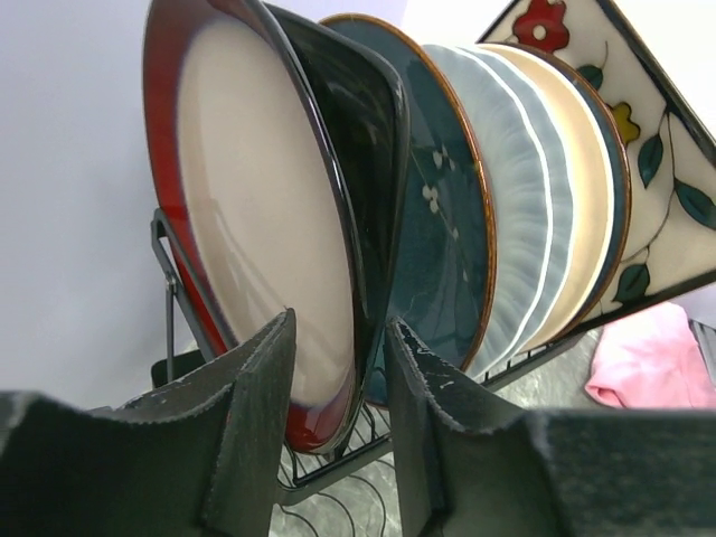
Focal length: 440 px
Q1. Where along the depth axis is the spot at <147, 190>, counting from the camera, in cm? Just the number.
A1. 35.8

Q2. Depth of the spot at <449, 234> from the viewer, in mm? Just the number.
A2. 191

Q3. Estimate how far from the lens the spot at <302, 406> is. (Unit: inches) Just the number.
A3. 8.1

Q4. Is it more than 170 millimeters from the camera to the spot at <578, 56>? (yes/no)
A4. Yes

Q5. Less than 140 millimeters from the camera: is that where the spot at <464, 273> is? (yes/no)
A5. No

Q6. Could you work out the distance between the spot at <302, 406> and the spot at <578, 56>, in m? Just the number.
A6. 0.263

